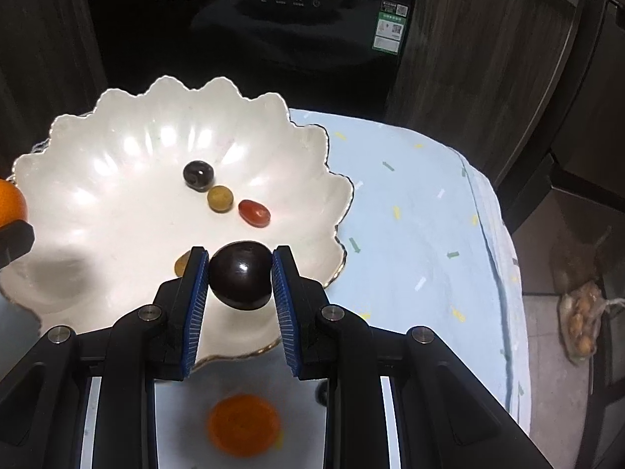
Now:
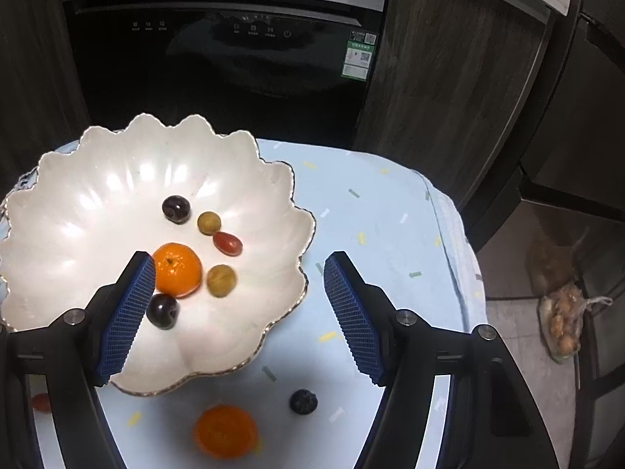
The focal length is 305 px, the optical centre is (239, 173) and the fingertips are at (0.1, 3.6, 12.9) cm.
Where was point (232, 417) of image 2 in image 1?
[252, 408]
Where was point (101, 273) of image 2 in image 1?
[115, 243]
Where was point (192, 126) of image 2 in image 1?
[218, 89]
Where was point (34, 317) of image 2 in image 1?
[33, 286]
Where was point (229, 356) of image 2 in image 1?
[254, 338]
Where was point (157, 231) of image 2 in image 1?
[177, 199]
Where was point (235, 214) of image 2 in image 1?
[262, 181]
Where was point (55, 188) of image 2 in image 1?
[68, 152]
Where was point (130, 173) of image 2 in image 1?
[150, 137]
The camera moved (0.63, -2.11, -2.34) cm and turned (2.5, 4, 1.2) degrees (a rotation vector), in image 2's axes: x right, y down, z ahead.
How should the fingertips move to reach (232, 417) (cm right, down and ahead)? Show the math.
In image 1: (252, 408)
Lens distortion: too large to triangulate
Estimated depth ≈ 15.7 cm
Right of the camera ≈ -0.5 cm
Down from the camera ≈ 16.4 cm
Offset = (right, down, depth) - fingertips = (-0.5, 16.4, 15.7) - (0.1, 3.6, 12.9) = (-0.6, 12.8, 2.8) cm
Would closing now pinch that exact spot? no
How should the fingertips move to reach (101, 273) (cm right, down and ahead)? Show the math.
In image 1: (115, 243)
Lens distortion: too large to triangulate
Estimated depth ≈ 25.8 cm
Right of the camera ≈ -13.1 cm
Down from the camera ≈ 9.6 cm
Offset = (right, down, depth) - fingertips = (-13.1, 9.6, 25.8) - (0.1, 3.6, 12.9) = (-13.2, 6.0, 12.9) cm
Would closing now pinch that exact spot? no
